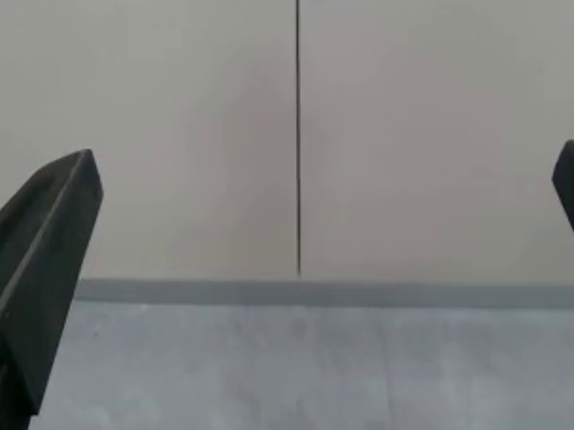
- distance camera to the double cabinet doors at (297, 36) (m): 0.58
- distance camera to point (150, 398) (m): 0.80
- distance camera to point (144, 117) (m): 0.64
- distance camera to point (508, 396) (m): 0.78
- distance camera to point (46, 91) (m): 0.62
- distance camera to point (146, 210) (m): 0.72
